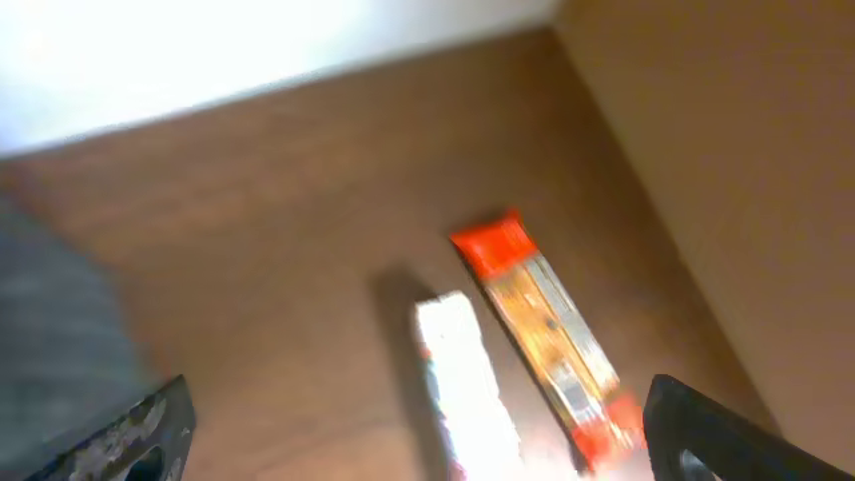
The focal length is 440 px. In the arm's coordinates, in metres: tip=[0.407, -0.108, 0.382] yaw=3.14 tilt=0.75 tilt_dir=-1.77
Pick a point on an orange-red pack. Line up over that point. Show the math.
Orange-red pack: pixel (548, 333)
Where the gripper would land: (358, 379)
Offset right in the image ≈ 0.205 m
Offset up in the image ≈ 0.049 m
Image right, in the arm's axes = (cos(yaw), sin(yaw)) = (cos(3.14), sin(3.14)) = (-1.000, 0.002)
Image up, in the arm's axes = (-sin(yaw), cos(yaw)) = (-0.002, -1.000)
Move = offset right × image right + offset up × image up = 0.205 × (-1.000, 0.002) + 0.049 × (-0.002, -1.000) = (-0.205, -0.049) m
Goal = tip + move = (0.407, -0.108) + (-0.205, -0.049) = (0.202, -0.157) m
Length of the move = √((-0.205)² + (-0.049)²) = 0.211 m
Lined up before moving (within 0.02 m)? 0.211 ≥ 0.02, so no
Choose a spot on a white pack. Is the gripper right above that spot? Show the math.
White pack: pixel (460, 388)
Where the gripper would land: (358, 379)
Offset right in the image ≈ 0.093 m
Offset up in the image ≈ -0.007 m
Image right, in the arm's axes = (cos(yaw), sin(yaw)) = (cos(3.14), sin(3.14)) = (-1.000, 0.002)
Image up, in the arm's axes = (-sin(yaw), cos(yaw)) = (-0.002, -1.000)
Move = offset right × image right + offset up × image up = 0.093 × (-1.000, 0.002) + (-0.007) × (-0.002, -1.000) = (-0.093, 0.007) m
Goal = tip + move = (0.407, -0.108) + (-0.093, 0.007) = (0.314, -0.101) m
Length of the move = √((-0.093)² + 0.007²) = 0.093 m
Lined up (within 0.02 m)? 0.093 ≥ 0.02, so no
